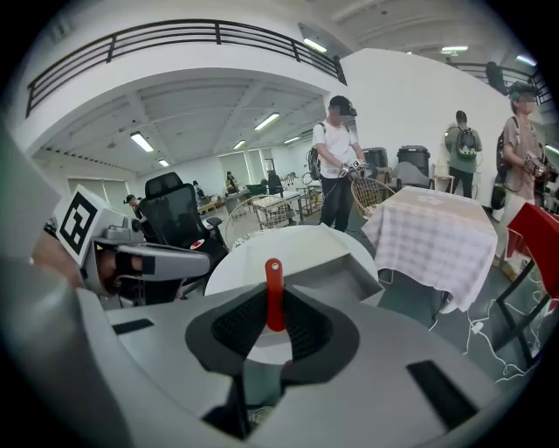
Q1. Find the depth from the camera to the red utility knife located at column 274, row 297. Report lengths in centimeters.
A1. The red utility knife located at column 274, row 297 has a depth from the camera of 9.9 centimeters.

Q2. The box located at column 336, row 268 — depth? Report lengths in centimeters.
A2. In this image, the depth of the box located at column 336, row 268 is roughly 27.2 centimeters.

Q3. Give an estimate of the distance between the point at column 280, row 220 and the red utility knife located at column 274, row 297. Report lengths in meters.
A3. From the point at column 280, row 220 to the red utility knife located at column 274, row 297 it is 2.075 meters.

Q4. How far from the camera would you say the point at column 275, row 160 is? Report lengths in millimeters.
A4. The point at column 275, row 160 lies at roughly 4954 millimeters from the camera.

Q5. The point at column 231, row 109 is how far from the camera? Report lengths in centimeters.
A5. From the lens, the point at column 231, row 109 is about 243.4 centimeters away.

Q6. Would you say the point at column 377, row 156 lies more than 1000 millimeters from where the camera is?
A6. Yes.

